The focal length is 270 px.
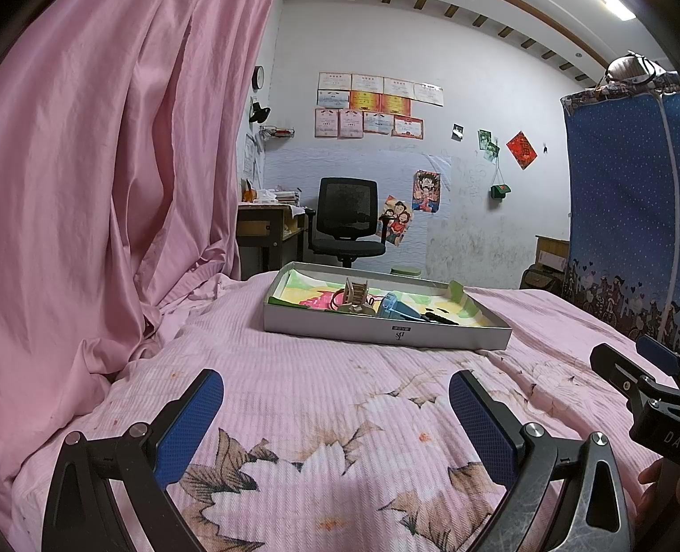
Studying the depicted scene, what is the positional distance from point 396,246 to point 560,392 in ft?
7.097

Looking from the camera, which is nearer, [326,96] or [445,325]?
[445,325]

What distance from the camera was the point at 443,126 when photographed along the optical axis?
6.875ft

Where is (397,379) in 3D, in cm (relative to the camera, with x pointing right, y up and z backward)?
(5.1, -9.1, -22.6)

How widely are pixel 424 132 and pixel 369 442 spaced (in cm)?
251.6

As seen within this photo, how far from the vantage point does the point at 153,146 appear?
17.38 inches

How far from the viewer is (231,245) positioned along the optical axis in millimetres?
1053

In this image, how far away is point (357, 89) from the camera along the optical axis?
200.9cm

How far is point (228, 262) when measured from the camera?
3.476 feet

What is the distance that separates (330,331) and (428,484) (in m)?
0.217

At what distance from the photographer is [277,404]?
0.547 ft

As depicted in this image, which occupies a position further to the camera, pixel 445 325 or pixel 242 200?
pixel 242 200

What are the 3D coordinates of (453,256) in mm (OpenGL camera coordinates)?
(1036, 191, -2352)

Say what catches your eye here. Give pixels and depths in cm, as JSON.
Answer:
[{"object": "beige clip", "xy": [356, 291], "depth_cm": 36.0}, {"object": "light blue clip", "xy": [392, 306], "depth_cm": 35.2}, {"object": "shallow grey box", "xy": [385, 334], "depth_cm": 31.4}, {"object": "pink bed", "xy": [322, 411], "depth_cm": 16.5}]

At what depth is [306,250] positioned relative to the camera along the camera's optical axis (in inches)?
89.17

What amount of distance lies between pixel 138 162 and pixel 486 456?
0.604 meters

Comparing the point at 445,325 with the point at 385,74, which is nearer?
the point at 445,325

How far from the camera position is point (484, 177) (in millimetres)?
2200
